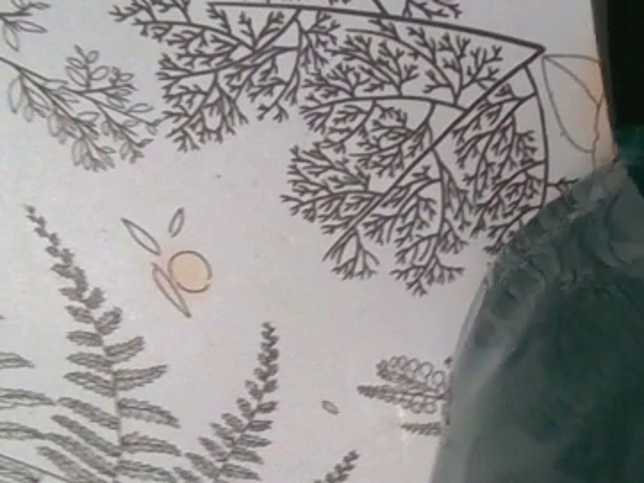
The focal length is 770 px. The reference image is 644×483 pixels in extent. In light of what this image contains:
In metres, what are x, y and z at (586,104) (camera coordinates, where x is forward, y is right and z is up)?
(0.112, 0.040, 0.021)

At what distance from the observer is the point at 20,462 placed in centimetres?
15.6

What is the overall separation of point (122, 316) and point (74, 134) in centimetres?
3.1

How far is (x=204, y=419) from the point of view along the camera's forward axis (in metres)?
0.144

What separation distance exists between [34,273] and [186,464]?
1.69 inches

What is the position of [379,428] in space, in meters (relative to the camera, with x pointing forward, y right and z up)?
(0.136, 0.010, -0.034)

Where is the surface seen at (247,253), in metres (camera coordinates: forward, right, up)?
(0.132, -0.012, -0.002)

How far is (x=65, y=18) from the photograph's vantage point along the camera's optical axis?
127mm

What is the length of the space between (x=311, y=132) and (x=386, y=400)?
4.8 cm

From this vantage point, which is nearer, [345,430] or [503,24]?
[503,24]

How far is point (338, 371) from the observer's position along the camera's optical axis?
0.135 metres

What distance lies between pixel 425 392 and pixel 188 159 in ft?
0.181

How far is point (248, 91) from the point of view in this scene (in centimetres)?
12.4

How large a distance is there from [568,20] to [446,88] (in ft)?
0.067

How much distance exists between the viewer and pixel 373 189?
0.406ft

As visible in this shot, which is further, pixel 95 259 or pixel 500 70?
pixel 95 259

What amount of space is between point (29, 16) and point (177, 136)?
2.7 cm

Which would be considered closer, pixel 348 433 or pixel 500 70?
pixel 500 70

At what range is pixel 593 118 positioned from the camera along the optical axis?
0.368 ft

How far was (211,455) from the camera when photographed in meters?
0.146

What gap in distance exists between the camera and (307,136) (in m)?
0.124
